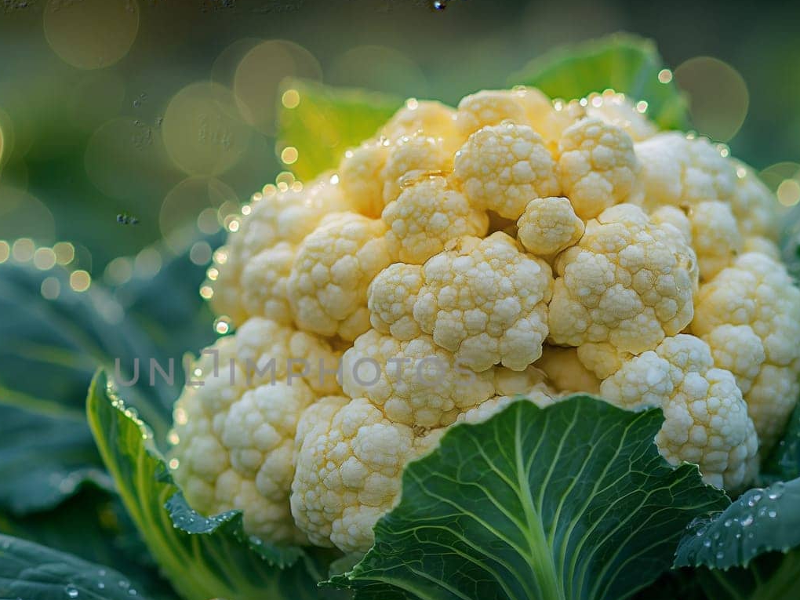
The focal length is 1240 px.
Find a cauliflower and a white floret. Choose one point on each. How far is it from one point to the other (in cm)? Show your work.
Cauliflower: pixel (489, 308), depth ≈ 29.5 cm
White floret: pixel (692, 409), depth ≈ 29.7 cm
Offset across the image ≈ 5.4 cm
Depth offset = 29.7 - 29.5 = 0.2 cm
Total distance = √(offset across the image² + depth offset²) = √(5.4² + 0.2²) = 5.4 cm
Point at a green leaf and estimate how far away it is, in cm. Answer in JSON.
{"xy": [3, 380], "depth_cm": 40.7}
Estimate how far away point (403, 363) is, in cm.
30.4
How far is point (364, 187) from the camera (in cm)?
33.3
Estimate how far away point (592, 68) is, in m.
0.39
